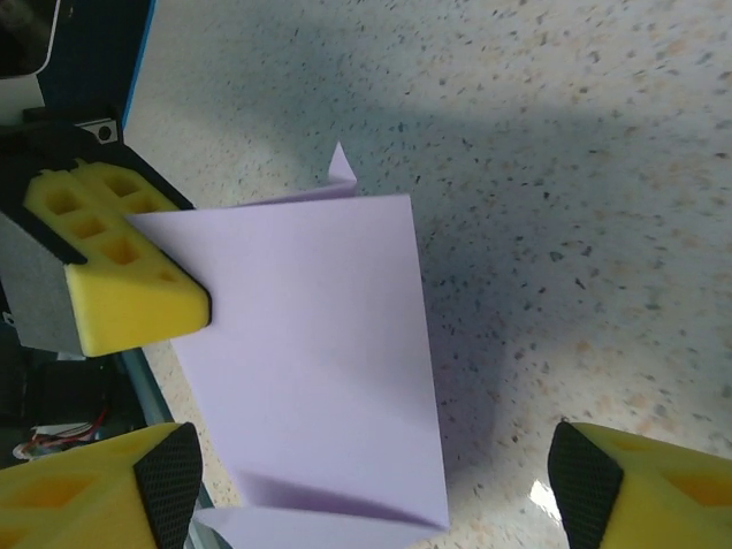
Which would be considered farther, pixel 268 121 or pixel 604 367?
pixel 268 121

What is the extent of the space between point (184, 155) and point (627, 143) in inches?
14.84

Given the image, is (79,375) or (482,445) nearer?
(482,445)

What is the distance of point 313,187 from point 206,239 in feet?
0.42

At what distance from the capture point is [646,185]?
128mm

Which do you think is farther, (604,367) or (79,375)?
(79,375)

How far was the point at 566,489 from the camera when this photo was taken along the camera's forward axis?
0.09 meters

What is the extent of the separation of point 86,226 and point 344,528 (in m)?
0.13

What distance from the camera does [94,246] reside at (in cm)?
12.9

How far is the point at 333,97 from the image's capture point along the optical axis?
249 millimetres

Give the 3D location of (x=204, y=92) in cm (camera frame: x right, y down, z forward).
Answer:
(-14.3, -16.1, 39.8)

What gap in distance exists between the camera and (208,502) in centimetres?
29.6

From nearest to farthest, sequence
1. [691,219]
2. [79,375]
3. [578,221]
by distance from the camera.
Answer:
[691,219] → [578,221] → [79,375]

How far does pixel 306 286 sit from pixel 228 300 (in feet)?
0.10

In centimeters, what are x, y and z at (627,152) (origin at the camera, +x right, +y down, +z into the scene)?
(7.8, -3.6, 13.3)

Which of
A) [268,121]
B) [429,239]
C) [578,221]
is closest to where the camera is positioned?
[578,221]

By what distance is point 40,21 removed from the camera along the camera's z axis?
0.446ft

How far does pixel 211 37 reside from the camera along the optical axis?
1.327ft

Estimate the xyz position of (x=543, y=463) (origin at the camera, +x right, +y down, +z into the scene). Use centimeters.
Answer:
(5.5, 5.9, 13.9)

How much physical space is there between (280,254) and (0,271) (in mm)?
87

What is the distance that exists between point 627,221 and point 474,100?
0.257ft

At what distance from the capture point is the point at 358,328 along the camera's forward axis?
0.395ft

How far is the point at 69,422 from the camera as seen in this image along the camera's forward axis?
0.42 metres
